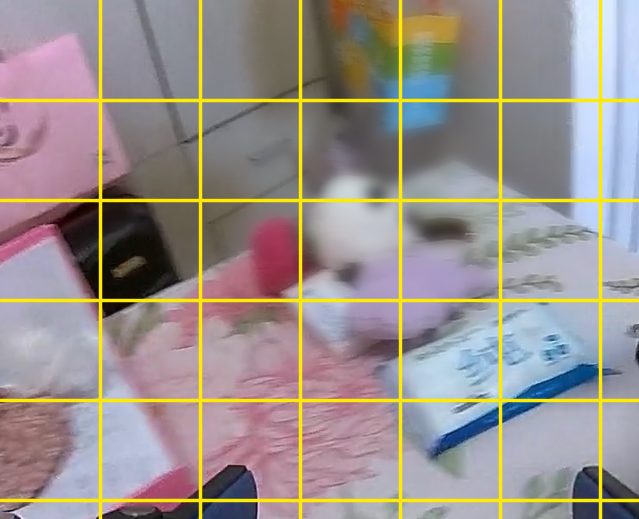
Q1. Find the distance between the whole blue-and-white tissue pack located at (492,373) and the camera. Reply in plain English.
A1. Roughly 0.372 m from the viewpoint.

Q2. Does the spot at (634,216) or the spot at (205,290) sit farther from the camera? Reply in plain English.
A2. That's the spot at (634,216).

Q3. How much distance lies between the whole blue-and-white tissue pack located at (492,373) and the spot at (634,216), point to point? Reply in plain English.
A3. roughly 0.729 m

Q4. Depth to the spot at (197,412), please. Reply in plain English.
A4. 0.425 m, roughly.

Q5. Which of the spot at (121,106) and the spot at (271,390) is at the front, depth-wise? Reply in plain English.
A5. The spot at (271,390) is closest.

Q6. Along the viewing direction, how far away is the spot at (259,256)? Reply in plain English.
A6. Looks like 0.492 m.

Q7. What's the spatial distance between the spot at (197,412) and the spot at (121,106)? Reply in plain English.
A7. I get 0.826 m.

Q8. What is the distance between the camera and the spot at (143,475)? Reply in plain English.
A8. Somewhere near 0.380 m.

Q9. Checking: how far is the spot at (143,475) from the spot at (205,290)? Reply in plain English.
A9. Estimated: 0.191 m.

